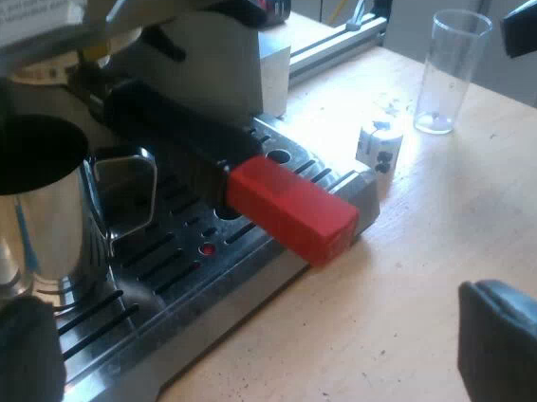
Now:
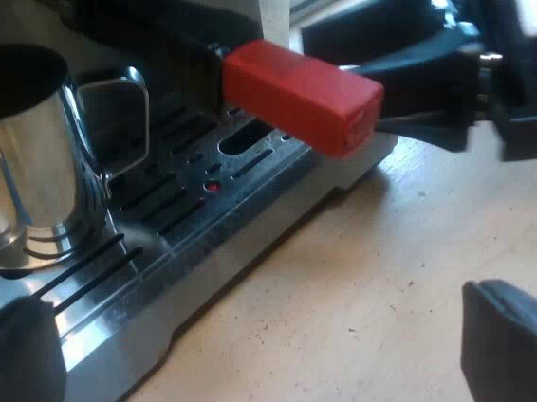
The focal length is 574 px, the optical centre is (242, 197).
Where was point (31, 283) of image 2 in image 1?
hidden
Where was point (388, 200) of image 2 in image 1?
[367, 268]
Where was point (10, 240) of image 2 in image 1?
[19, 291]
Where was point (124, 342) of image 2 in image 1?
[116, 396]
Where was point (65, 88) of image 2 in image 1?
[85, 163]
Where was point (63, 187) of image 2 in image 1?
[73, 248]
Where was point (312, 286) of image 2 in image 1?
[292, 348]
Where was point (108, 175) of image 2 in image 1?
[113, 236]
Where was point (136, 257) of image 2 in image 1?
[133, 314]
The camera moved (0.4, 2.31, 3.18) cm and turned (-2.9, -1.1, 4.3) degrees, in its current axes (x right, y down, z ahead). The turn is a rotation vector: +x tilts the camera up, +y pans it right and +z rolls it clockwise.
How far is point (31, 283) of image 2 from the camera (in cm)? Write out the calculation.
Same point in image 1: hidden, so can't triangulate
Depth: about 28.8 cm
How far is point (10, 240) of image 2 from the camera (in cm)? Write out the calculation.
Same point in image 1: (19, 291)
Lens distortion: small
Corrected for the turn = (19, 291) rotated by (2.9, 1.1, -4.3) degrees = (40, 277)
Disparity in y = 277 - 240 = 37 px
Pixels from centre = 277 - 197 = 80 px
Depth = (focal length * move down - pixels from centre * move ahead) / disparity = (574 * 2.31 - 80 * 3.18) / 37 = (1325.94 - 254.4) / 37 = 1071.54 / 37 = 29.0 cm
